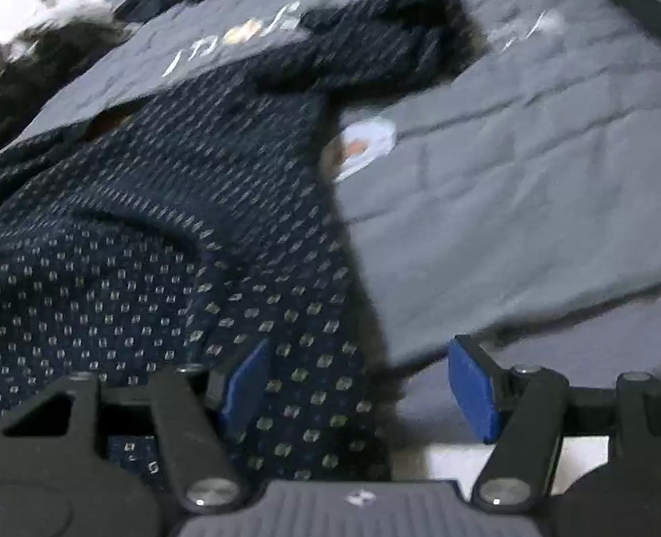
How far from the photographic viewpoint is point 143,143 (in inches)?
16.52

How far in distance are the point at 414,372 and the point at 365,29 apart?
0.948ft

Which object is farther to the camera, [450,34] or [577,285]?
[450,34]

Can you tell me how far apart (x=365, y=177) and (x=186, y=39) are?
532 mm

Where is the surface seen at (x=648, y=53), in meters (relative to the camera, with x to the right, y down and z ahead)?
(0.246, -0.163, 0.303)

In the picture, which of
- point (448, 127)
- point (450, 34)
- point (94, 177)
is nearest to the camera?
point (448, 127)

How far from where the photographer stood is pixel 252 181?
0.33 metres

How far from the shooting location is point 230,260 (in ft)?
0.92

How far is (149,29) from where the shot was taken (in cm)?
86.3

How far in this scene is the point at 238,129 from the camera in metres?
0.38

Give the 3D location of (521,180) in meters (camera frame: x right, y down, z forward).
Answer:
(0.108, -0.049, 0.265)

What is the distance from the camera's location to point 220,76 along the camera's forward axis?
0.42 meters

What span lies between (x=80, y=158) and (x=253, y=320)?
11.97 inches

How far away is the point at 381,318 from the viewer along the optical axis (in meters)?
0.24

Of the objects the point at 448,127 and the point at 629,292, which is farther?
the point at 448,127

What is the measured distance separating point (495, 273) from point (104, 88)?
672mm

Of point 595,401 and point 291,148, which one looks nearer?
point 595,401

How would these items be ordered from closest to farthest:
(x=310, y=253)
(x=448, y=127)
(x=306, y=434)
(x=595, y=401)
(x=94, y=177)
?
(x=595, y=401)
(x=306, y=434)
(x=310, y=253)
(x=448, y=127)
(x=94, y=177)

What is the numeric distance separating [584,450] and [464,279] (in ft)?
0.34

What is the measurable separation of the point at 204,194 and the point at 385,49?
0.18 metres

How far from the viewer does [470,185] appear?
0.912 feet

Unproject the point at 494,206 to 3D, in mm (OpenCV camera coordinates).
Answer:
(89, -33, 261)

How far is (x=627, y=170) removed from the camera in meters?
0.24
